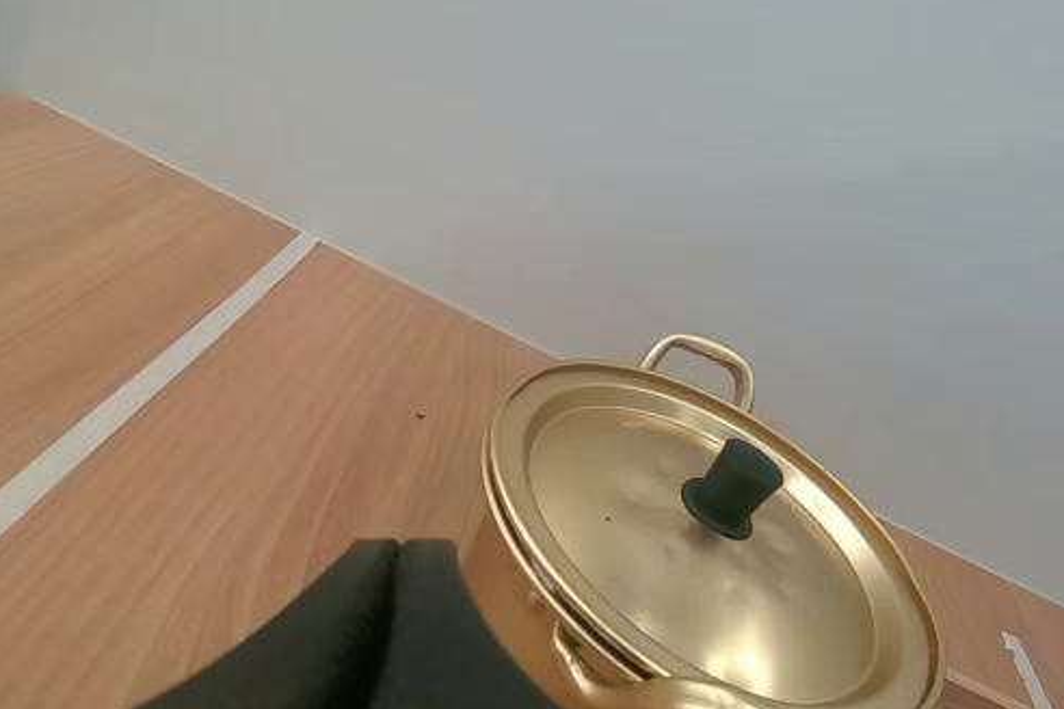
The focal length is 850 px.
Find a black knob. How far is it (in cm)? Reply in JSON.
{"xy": [745, 476], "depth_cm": 27.1}
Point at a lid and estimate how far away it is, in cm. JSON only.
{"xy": [697, 545], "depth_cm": 26.7}
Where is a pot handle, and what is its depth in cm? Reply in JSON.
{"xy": [716, 707], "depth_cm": 20.0}
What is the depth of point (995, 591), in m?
0.491
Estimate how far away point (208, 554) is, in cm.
28.1
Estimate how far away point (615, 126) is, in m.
0.430
